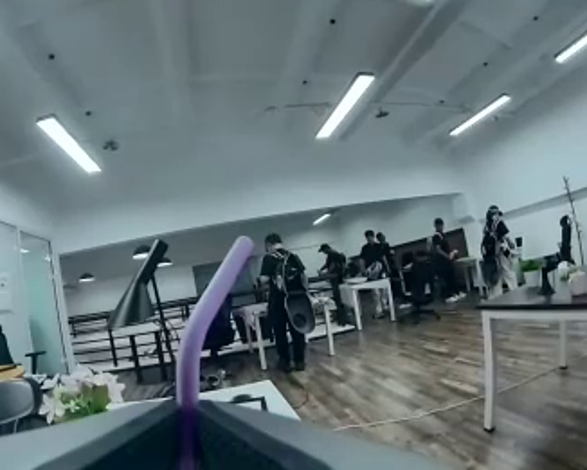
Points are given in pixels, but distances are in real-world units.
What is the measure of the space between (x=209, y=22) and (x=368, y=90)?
2.574 meters

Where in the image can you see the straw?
(191,411)

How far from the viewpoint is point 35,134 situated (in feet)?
8.193

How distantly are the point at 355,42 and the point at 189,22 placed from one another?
1985mm

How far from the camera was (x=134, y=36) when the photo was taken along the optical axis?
2190 mm

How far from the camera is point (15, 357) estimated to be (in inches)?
68.45

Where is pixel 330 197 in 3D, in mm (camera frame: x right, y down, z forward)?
(663, -671, 5074)

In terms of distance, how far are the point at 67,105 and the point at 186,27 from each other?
1.700m

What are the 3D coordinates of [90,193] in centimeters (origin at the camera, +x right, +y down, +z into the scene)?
(-331.5, -82.3, 372.3)

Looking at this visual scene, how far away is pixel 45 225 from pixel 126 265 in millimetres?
1628

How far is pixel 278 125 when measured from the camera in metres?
4.704

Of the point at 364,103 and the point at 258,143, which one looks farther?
the point at 258,143

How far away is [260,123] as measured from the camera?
14.793 ft

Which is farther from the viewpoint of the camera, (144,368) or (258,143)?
(258,143)

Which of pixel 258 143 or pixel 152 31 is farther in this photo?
pixel 258 143

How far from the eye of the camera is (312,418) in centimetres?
179.5

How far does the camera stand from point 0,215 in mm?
2012

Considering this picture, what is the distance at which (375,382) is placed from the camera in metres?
2.317
